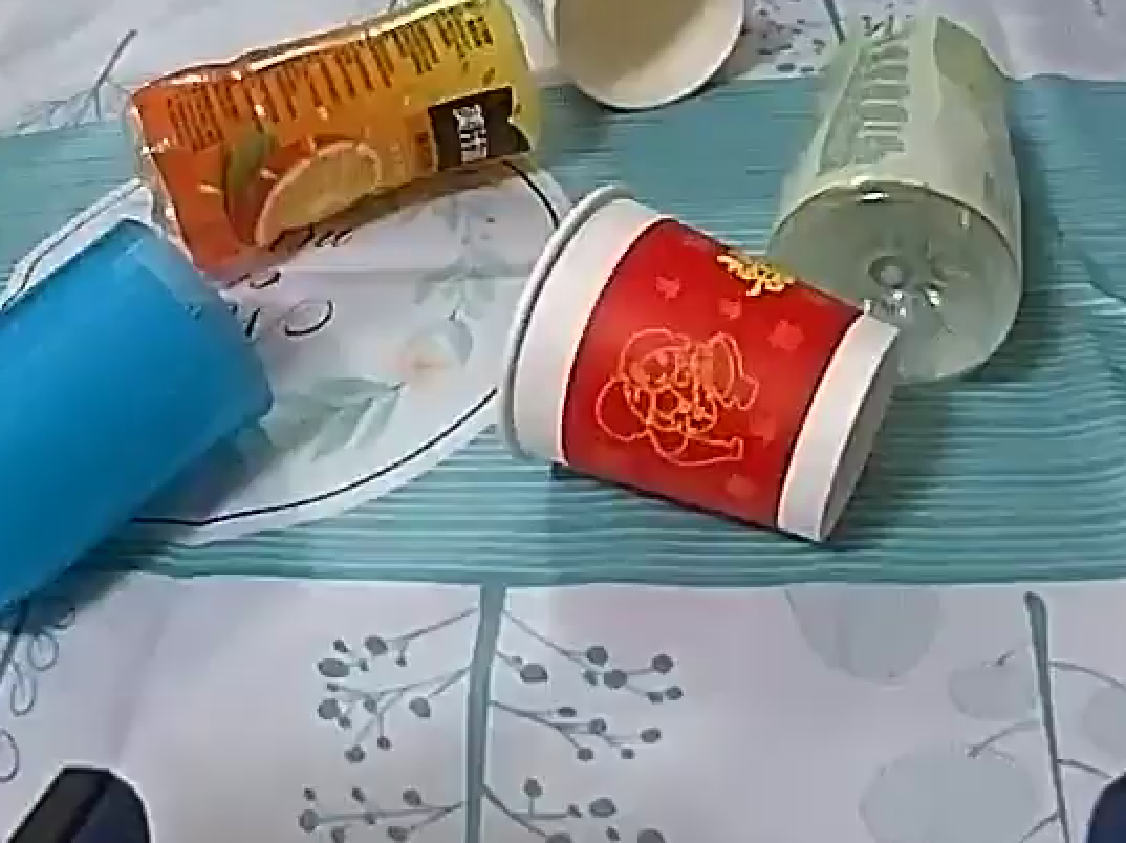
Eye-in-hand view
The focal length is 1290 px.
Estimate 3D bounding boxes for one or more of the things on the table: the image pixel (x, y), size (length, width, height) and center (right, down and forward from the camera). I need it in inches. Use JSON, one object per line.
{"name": "red paper cup", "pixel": [648, 353], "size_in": [3.1, 1.8, 2.5], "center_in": [1.3, 0.0, 11.3]}

